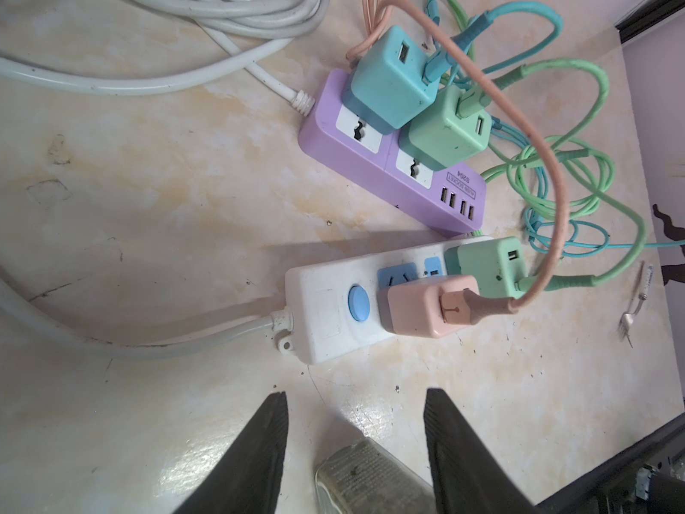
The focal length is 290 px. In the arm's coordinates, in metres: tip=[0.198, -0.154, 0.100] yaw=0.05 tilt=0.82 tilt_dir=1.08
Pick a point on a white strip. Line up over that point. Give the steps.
White strip: pixel (321, 312)
Where the gripper would land: (277, 364)
Gap right in the image ~ 0.015 m
Gap up in the image ~ 0.028 m
Image right, in the arm's axes = (cos(yaw), sin(yaw)) = (cos(0.05), sin(0.05)) = (0.999, 0.050)
Image up, in the arm's axes = (-sin(yaw), cos(yaw)) = (-0.050, 0.999)
Move = gap right * image right + gap up * image up = 0.015 * (0.999, 0.050) + 0.028 * (-0.050, 0.999) = (0.014, 0.029) m
Goal = tip + move = (0.198, -0.154) + (0.014, 0.029) = (0.212, -0.125) m
Distance to move = sqrt(0.014**2 + 0.029**2) = 0.032 m
Lined up before the move (within 0.02 m)? 0.032 >= 0.02, so no
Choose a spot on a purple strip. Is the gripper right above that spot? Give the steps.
Purple strip: pixel (361, 164)
Where the gripper would land: (277, 364)
Gap right in the image ~ 0.044 m
Gap up in the image ~ 0.120 m
Image right, in the arm's axes = (cos(yaw), sin(yaw)) = (cos(0.05), sin(0.05)) = (0.999, 0.050)
Image up, in the arm's axes = (-sin(yaw), cos(yaw)) = (-0.050, 0.999)
Move = gap right * image right + gap up * image up = 0.044 * (0.999, 0.050) + 0.120 * (-0.050, 0.999) = (0.038, 0.122) m
Goal = tip + move = (0.198, -0.154) + (0.038, 0.122) = (0.236, -0.032) m
Distance to move = sqrt(0.038**2 + 0.122**2) = 0.128 m
Lined up (within 0.02 m)? 0.128 >= 0.02, so no
